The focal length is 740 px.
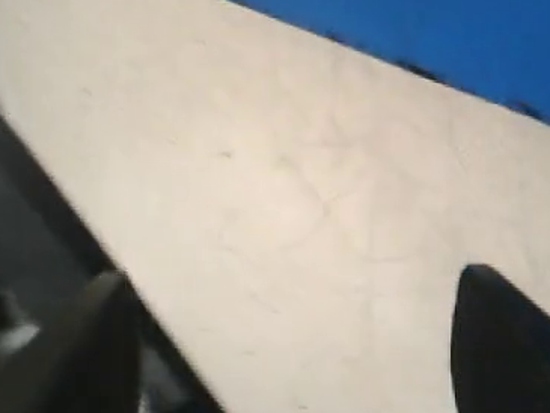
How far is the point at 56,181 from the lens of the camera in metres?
0.406

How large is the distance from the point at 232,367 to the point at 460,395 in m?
0.206

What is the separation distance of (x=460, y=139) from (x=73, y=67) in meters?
0.220

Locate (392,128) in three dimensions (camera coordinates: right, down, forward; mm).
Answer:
(33, -22, 205)

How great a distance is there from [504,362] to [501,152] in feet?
0.303

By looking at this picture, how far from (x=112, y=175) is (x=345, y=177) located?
6.29 inches

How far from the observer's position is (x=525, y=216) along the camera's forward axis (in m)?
0.181

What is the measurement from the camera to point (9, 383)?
8.8 centimetres

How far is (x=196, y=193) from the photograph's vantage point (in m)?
0.297

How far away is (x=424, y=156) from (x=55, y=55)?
227 mm

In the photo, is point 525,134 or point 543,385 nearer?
point 543,385

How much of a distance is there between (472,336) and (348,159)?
0.385ft

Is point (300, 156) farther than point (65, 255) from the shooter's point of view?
No

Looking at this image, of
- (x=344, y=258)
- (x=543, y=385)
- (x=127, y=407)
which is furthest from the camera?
(x=344, y=258)

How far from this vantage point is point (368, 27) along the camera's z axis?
7.62 inches

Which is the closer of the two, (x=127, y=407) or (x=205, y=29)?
(x=127, y=407)

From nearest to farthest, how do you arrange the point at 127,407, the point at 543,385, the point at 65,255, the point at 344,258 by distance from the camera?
1. the point at 543,385
2. the point at 127,407
3. the point at 344,258
4. the point at 65,255

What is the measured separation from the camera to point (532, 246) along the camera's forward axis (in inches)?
7.17

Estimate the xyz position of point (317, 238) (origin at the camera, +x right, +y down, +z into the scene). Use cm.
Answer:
(1.4, 1.1, 24.6)

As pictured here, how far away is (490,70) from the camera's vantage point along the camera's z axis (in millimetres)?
167

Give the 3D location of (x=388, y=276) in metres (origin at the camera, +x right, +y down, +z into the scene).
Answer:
(0.034, 0.021, 0.225)

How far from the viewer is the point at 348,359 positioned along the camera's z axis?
0.253 meters

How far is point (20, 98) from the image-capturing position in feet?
1.343
